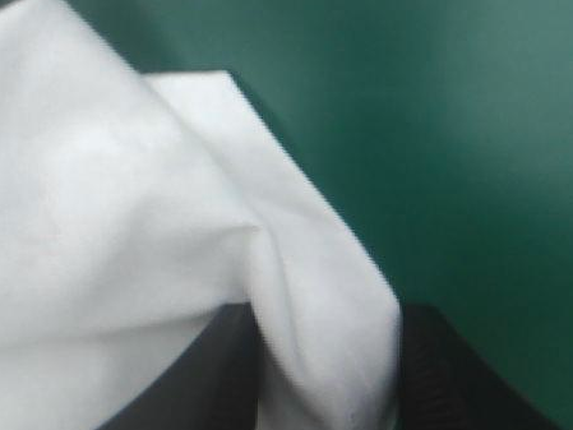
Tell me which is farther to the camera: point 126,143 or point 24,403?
point 24,403

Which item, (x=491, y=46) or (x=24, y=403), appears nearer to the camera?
(x=491, y=46)

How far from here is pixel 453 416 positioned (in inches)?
3.28

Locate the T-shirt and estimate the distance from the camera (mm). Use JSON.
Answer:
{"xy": [69, 227], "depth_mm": 114}

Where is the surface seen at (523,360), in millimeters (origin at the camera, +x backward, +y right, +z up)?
(-122, 46, -28)

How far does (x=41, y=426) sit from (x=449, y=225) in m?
0.090

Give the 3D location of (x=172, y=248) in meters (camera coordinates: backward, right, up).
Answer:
(-0.114, -0.020, -0.006)

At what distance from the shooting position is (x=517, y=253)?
115 mm

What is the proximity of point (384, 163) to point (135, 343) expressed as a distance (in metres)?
0.060

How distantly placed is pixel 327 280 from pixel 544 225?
4.1 cm

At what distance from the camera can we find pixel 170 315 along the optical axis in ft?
0.398

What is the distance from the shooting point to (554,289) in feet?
0.382

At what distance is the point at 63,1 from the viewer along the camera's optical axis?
0.106m

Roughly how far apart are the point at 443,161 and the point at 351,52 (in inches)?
0.99

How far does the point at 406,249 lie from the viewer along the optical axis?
117 mm

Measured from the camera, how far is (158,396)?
87 millimetres

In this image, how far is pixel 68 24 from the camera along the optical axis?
105mm
